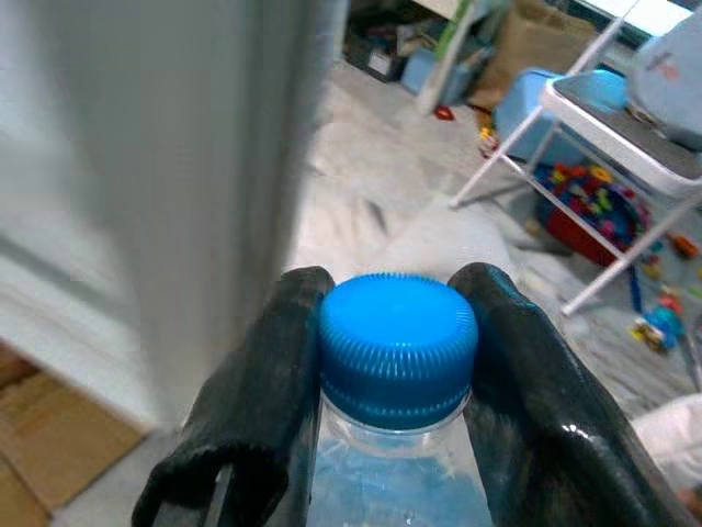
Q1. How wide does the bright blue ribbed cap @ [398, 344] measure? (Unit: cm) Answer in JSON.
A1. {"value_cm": 2.5}

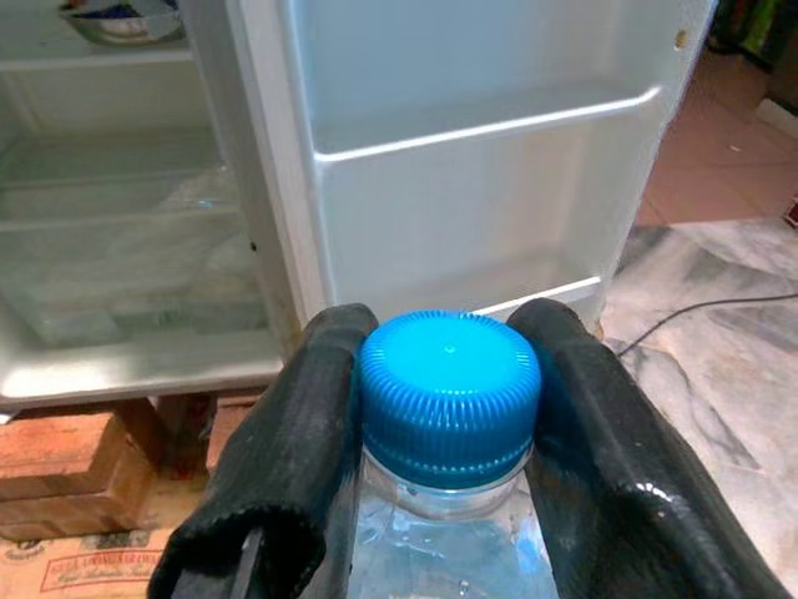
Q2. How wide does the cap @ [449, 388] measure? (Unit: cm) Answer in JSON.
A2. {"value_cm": 2.5}

